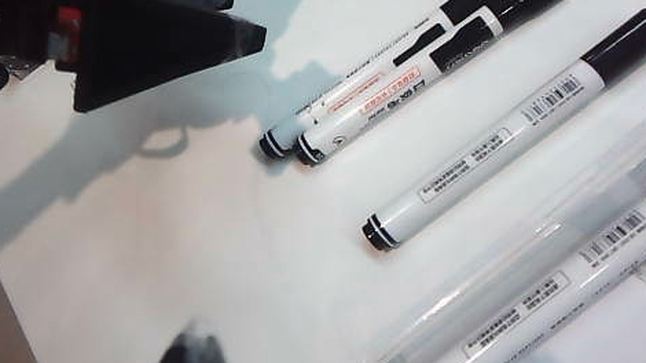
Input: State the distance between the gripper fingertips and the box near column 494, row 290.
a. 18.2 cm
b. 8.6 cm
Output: a
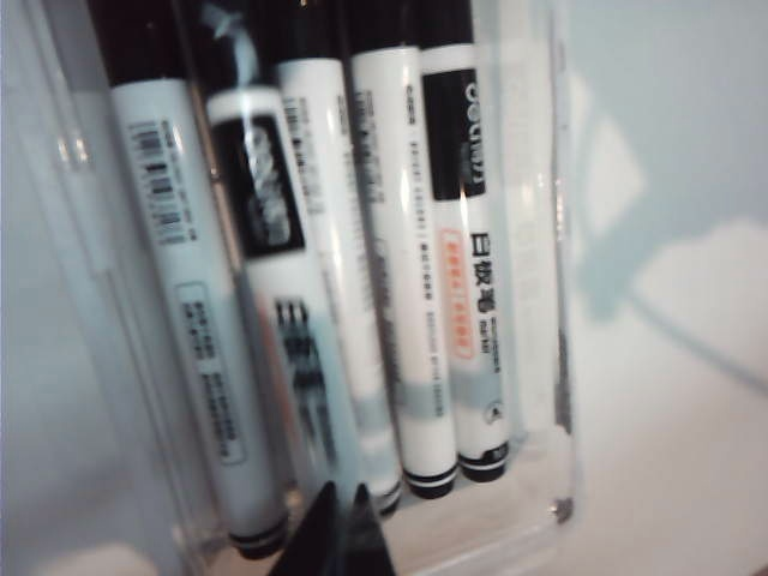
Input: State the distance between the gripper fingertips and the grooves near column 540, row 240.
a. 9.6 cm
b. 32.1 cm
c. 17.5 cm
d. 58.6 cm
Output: a
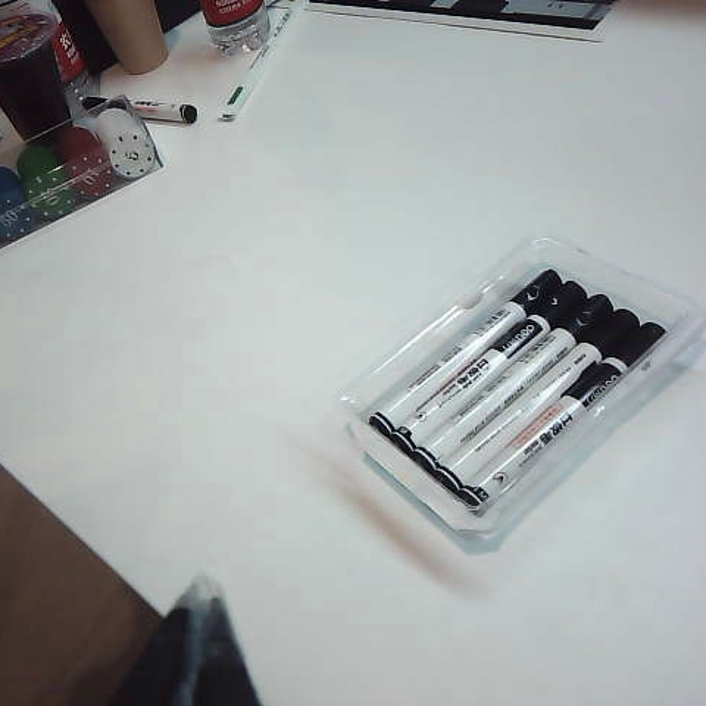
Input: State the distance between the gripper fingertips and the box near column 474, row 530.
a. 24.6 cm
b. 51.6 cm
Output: a
